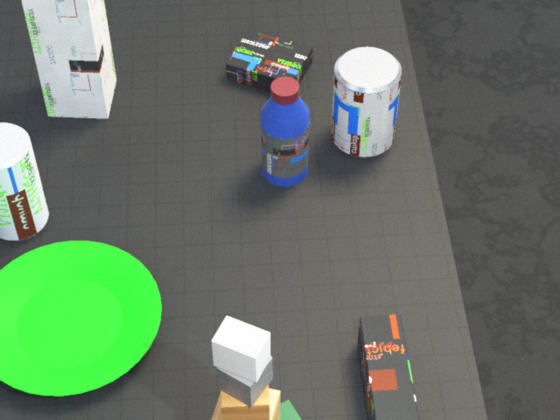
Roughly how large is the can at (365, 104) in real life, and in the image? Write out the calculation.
True size ≈ 12.6 cm
Edge pixels: (362, 157), (369, 47)
Size in pixels = √((369 - 362)² + (157 - 47)²) = 110 px
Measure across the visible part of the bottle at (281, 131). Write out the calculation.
True size ≈ 5.1 cm
Edge pixels: (261, 131), (308, 131)
Size in pixels = 308 - 261 = 47 px
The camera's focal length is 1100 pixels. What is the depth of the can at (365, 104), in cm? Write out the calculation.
Distance from the camera = focal length × true size / size in pixels = 1100 × 12.6 / 110 = 126.0 cm
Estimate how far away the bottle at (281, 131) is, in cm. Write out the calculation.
Distance from the camera = focal length × true size / size in pixels = 1100 × 5.1 / 47 = 119.4 cm
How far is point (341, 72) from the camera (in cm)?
120.2
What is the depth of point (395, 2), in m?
1.449
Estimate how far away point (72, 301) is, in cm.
113.5
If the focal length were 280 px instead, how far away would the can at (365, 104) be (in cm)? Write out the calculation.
Distance from the camera = focal length × true size / size in pixels = 280 × 12.6 / 110 = 32.1 cm
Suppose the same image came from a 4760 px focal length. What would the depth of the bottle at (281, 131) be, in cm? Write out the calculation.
Distance from the camera = focal length × true size / size in pixels = 4760 × 5.1 / 47 = 516.5 cm
